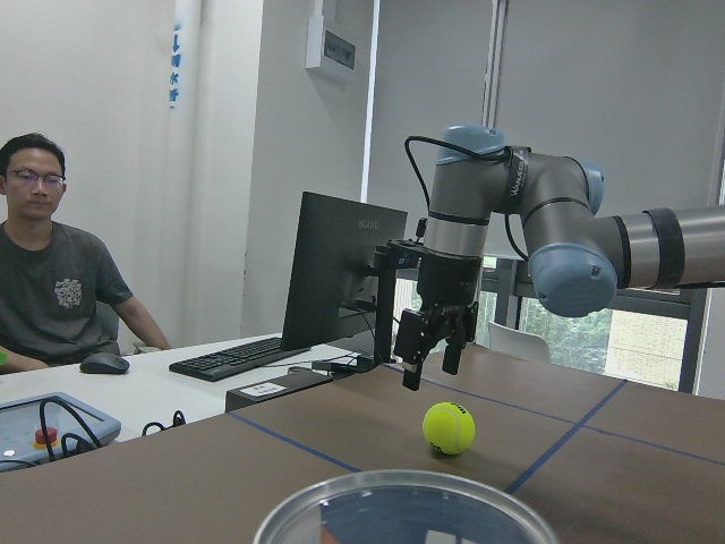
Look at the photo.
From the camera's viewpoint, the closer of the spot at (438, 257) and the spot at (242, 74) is the spot at (438, 257).
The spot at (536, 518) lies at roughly 54 centimeters from the camera.
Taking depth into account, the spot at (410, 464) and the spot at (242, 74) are 214 centimeters apart.
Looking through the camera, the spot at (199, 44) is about 250 centimeters away.
